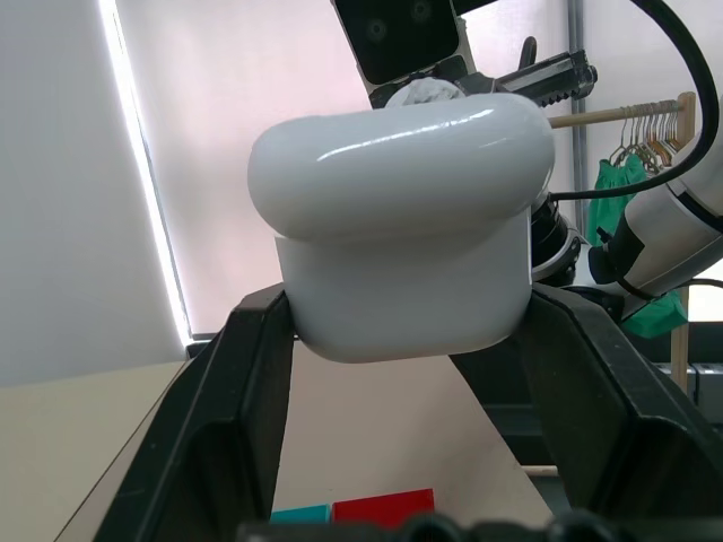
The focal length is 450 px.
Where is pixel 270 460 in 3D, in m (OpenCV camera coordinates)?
(-0.015, 0.030, 0.070)

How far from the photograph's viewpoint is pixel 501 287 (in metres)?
0.088

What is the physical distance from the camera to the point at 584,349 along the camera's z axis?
2.71 inches

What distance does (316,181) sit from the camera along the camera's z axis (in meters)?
0.071

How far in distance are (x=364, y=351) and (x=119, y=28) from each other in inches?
48.45

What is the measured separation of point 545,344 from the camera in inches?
3.38

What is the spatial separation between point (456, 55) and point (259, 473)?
0.546ft

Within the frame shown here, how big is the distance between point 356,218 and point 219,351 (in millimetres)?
31

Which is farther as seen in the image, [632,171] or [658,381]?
[632,171]

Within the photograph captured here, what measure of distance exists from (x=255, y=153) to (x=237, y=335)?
3.1 centimetres

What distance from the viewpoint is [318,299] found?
0.090 metres

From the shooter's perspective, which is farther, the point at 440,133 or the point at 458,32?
the point at 458,32

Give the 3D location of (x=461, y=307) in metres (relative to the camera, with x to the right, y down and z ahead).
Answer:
(0.020, 0.007, 0.090)

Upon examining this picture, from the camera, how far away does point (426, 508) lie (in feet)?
0.943

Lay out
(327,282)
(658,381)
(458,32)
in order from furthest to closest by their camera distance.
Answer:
1. (458,32)
2. (327,282)
3. (658,381)

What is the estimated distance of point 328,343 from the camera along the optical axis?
94 mm

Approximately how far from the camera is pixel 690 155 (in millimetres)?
238

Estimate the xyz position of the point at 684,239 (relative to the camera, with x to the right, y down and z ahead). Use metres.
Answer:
(0.210, -0.023, 0.285)

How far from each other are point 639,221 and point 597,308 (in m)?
0.274

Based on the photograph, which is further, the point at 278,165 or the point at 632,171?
the point at 632,171

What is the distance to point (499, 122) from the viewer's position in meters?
0.069

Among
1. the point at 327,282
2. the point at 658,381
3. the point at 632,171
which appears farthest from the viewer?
the point at 632,171

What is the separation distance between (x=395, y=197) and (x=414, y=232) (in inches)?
0.41
